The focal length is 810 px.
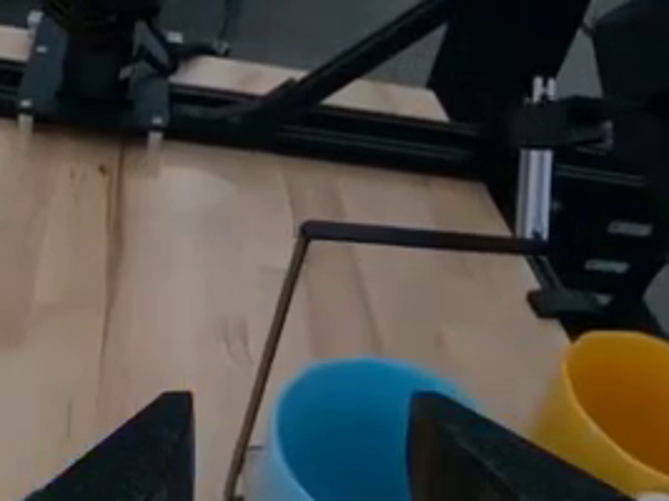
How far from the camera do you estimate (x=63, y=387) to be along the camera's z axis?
450 mm

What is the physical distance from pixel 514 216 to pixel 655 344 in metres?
0.38

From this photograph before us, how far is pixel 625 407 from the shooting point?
1.262 ft

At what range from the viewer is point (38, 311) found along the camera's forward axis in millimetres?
494

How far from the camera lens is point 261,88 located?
2.669ft

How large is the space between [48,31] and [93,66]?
0.11m

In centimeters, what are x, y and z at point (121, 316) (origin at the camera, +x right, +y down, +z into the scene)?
(-13.8, 4.3, 51.0)

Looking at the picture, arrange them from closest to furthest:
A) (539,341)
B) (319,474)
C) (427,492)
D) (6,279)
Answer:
(427,492)
(319,474)
(6,279)
(539,341)

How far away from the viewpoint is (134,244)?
575mm

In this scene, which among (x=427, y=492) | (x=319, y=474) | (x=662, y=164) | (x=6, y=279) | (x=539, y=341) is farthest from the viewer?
(x=539, y=341)

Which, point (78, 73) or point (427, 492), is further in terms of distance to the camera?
point (78, 73)

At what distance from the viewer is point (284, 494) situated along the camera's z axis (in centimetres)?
29.2

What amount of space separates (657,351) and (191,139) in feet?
1.50

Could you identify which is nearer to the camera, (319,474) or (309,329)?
(319,474)

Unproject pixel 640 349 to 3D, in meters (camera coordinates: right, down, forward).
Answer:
(0.135, 0.045, 0.378)

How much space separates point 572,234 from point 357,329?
1.142 ft

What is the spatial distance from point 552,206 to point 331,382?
528mm

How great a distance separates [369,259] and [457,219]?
0.12 m

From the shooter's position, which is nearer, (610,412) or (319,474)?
(319,474)

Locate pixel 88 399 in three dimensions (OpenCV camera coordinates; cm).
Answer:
(-14.1, 8.5, 44.8)

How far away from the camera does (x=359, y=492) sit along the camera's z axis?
0.35 m

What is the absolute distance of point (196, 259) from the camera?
0.58 meters

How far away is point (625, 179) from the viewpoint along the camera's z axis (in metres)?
0.83
